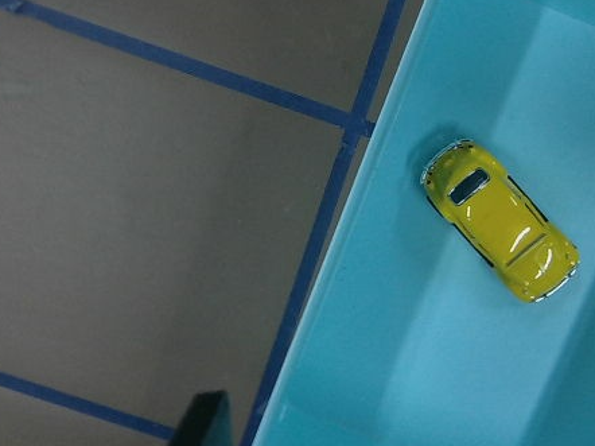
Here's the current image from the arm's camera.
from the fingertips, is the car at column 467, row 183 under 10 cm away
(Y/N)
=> N.
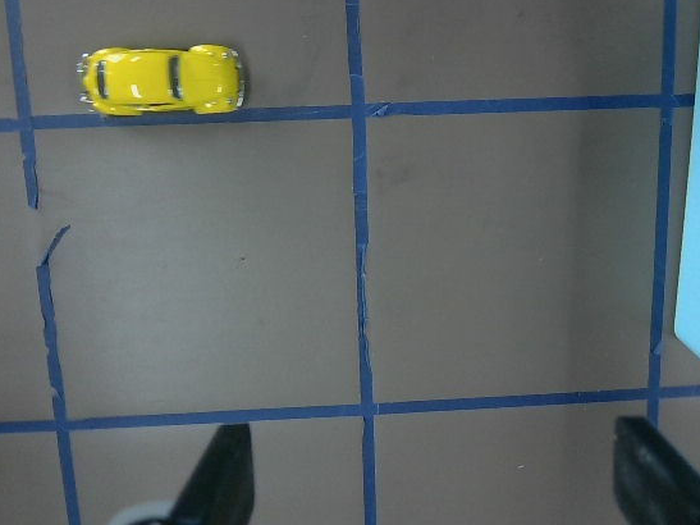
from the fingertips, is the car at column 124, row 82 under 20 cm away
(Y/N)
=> N.
